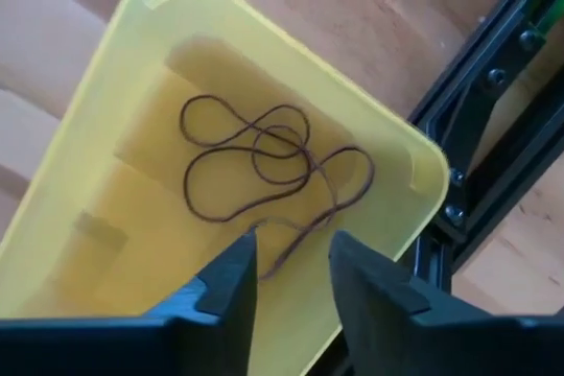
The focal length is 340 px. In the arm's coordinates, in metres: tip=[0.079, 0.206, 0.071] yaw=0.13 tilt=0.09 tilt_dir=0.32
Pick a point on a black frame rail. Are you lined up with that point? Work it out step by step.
Black frame rail: pixel (475, 113)
Spot straight below the gripper: (273, 173)
Gap right in the image ≈ 0.091 m
Gap up in the image ≈ 0.034 m
Image right, in the arm's axes = (cos(yaw), sin(yaw)) = (cos(0.13), sin(0.13)) = (0.992, 0.130)
Image up, in the arm's axes = (-sin(yaw), cos(yaw)) = (-0.130, 0.992)
Move = gap right × image right + gap up × image up = 0.091 × (0.992, 0.130) + 0.034 × (-0.130, 0.992) = (0.086, 0.046) m
Target = tip + move = (0.079, 0.206) + (0.086, 0.046) = (0.165, 0.252) m
Distance to move = √(0.086² + 0.046²) = 0.098 m
Lined up (within 0.02 m)? 0.098 ≥ 0.02, so no
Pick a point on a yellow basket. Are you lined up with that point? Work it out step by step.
Yellow basket: pixel (62, 209)
Spot straight below the gripper: (273, 173)
Gap right in the image ≈ -0.111 m
Gap up in the image ≈ -0.017 m
Image right, in the arm's axes = (cos(yaw), sin(yaw)) = (cos(0.13), sin(0.13)) = (0.992, 0.130)
Image up, in the arm's axes = (-sin(yaw), cos(yaw)) = (-0.130, 0.992)
Move = gap right × image right + gap up × image up = -0.111 × (0.992, 0.130) + (-0.017) × (-0.130, 0.992) = (-0.108, -0.031) m
Target = tip + move = (0.079, 0.206) + (-0.108, -0.031) = (-0.029, 0.175) m
Distance to move = √((-0.108)² + (-0.031)²) = 0.112 m
Lined up (within 0.02 m)? 0.112 ≥ 0.02, so no
